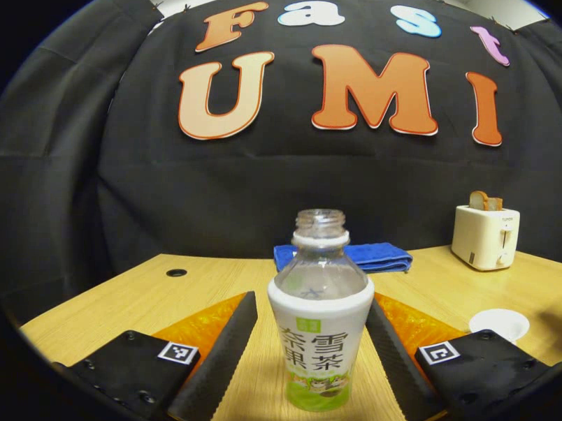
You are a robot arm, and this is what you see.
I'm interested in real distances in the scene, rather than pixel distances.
Measure point (120, 218) to point (333, 160), straight line. A rough figure will do. Answer in a sentence.

The distance from point (120, 218) to point (333, 160) is 0.75 m.

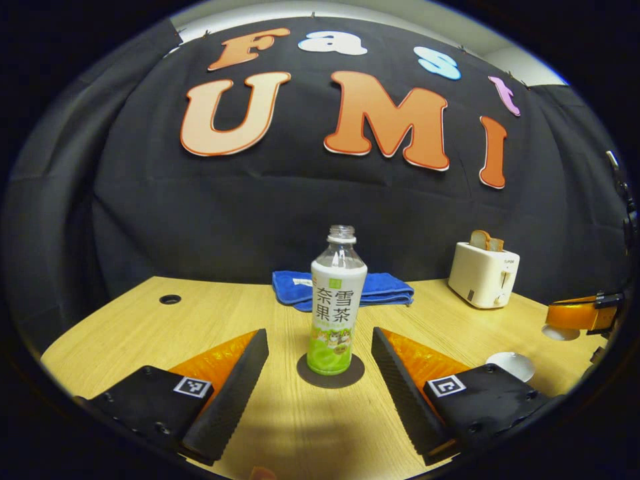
Measure point (362, 178) to point (365, 303), straight line. A rough figure will do. Answer in a sentence.

The distance from point (362, 178) to point (365, 303) is 0.30 m.

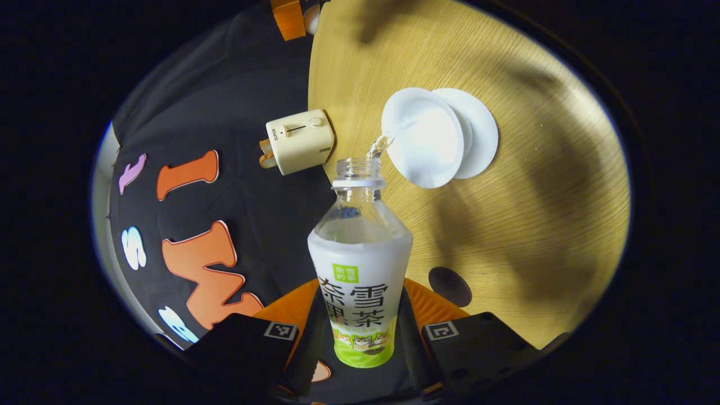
Measure point (324, 142) to point (242, 311), straight line. A rough figure will do. Answer in a sentence.

The distance from point (324, 142) to point (242, 311) is 0.57 m.

